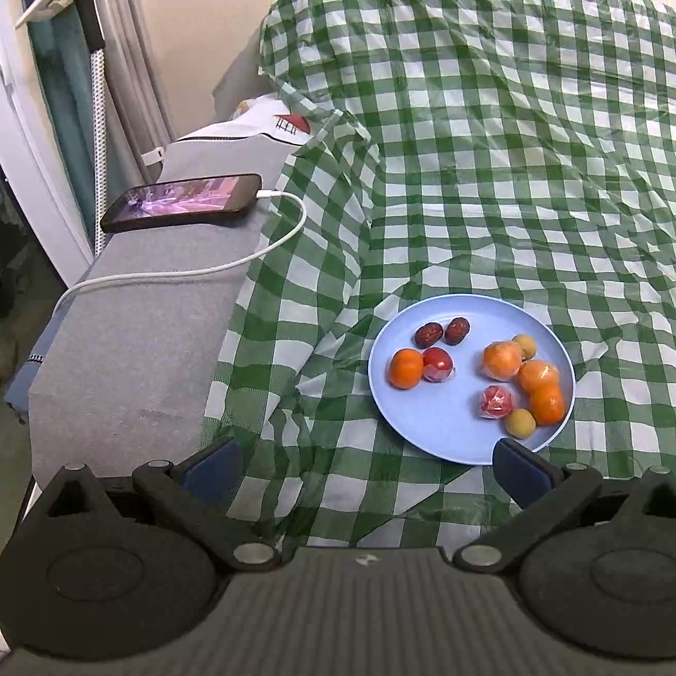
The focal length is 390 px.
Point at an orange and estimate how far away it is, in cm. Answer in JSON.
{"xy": [405, 364], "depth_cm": 34.7}
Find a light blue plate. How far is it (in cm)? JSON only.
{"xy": [437, 416], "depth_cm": 34.1}
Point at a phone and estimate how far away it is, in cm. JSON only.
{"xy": [218, 200], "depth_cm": 31.5}
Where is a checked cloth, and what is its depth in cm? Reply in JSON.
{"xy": [593, 165], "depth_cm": 52.2}
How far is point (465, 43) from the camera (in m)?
0.480
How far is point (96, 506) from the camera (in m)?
0.064
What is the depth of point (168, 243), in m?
0.290
